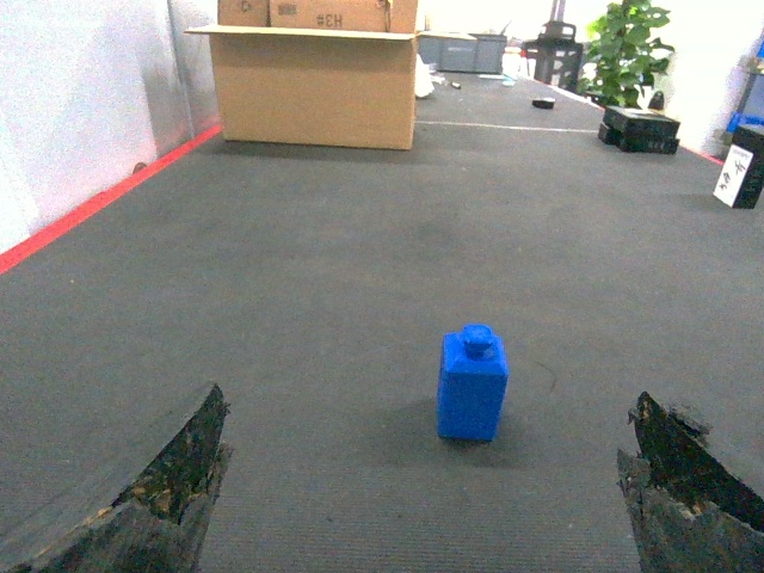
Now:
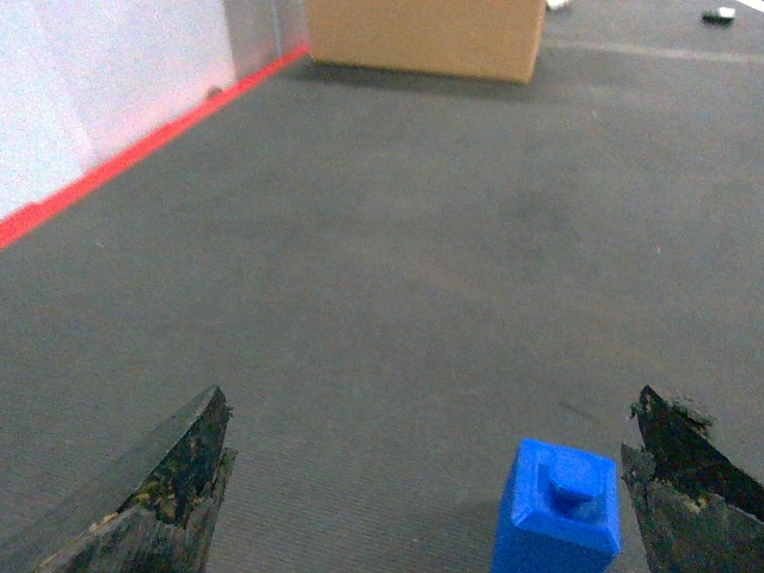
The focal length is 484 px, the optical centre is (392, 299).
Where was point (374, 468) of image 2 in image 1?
[345, 391]
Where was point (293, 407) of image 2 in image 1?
[275, 366]
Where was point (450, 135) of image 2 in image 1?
[355, 188]
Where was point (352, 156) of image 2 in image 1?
[278, 207]
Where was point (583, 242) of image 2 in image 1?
[467, 250]
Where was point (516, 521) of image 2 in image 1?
[449, 368]
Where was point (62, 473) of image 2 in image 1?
[99, 427]
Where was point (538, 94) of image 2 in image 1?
[419, 157]
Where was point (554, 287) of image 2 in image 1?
[451, 277]
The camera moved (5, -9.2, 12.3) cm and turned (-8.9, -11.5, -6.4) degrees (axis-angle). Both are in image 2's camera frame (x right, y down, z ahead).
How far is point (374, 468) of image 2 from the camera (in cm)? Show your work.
In image 1: (345, 391)
Lens distortion: small
Corrected for the turn = (345, 391) rotated by (8.9, 11.5, 6.4) degrees = (437, 314)
Parallax in y = 314 − 468 = -154 px
Pixels from centre = 314 − 299 = 15 px
Depth = (focal length × move down − pixels from centre × move ahead) / parallax = (484 × (-9.2) − 15 × 12.3) / (-154) = (-4452.8 − 184.5) / (-154) = -4637.3 / (-154) = 30.1 cm
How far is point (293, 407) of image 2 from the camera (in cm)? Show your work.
In image 1: (275, 366)
Lens distortion: small
Corrected for the turn = (275, 366) rotated by (8.9, 11.5, 6.4) degrees = (373, 282)
Parallax in y = 282 − 407 = -125 px
Pixels from centre = 282 − 299 = -17 px
Depth = (focal length × move down − pixels from centre × move ahead) / parallax = (484 × (-9.2) − (-17) × 12.3) / (-125) = (-4452.8 − (-209.1)) / (-125) = -4243.7 / (-125) = 33.9 cm
